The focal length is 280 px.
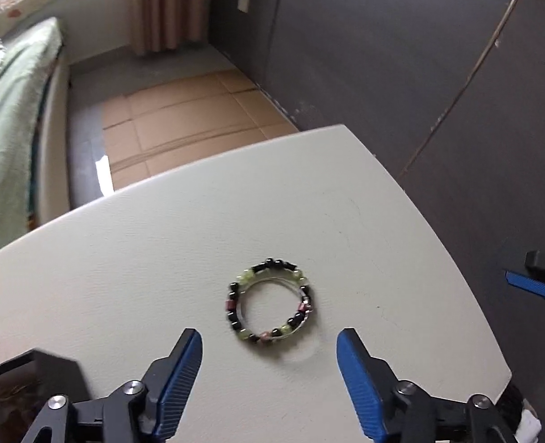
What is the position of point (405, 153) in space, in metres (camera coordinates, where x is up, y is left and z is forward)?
(0.181, -0.335, 0.626)

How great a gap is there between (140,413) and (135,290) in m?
0.138

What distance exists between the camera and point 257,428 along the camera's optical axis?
143 millimetres

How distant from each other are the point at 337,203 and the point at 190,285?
0.150 m

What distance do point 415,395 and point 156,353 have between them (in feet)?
0.532

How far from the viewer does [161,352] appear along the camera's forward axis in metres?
0.161

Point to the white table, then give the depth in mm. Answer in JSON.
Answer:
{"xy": [158, 237], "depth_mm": 207}

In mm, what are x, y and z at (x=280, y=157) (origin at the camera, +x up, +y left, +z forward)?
(66, -8, 274)

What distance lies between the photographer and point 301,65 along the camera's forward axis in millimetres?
844

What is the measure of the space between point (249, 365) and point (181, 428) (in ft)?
0.216

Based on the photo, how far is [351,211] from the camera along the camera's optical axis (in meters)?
0.251

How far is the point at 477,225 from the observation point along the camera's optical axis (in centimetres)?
49.5

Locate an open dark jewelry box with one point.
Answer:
[15,407]

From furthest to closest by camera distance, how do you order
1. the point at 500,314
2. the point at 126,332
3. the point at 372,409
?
the point at 500,314, the point at 126,332, the point at 372,409

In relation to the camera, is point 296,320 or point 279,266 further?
point 279,266

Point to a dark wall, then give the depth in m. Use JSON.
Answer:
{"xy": [421, 49], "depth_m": 0.462}

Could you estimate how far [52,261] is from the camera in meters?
0.177

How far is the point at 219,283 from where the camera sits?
19.5 cm

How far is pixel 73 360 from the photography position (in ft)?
0.446

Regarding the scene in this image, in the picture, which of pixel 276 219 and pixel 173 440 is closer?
pixel 173 440
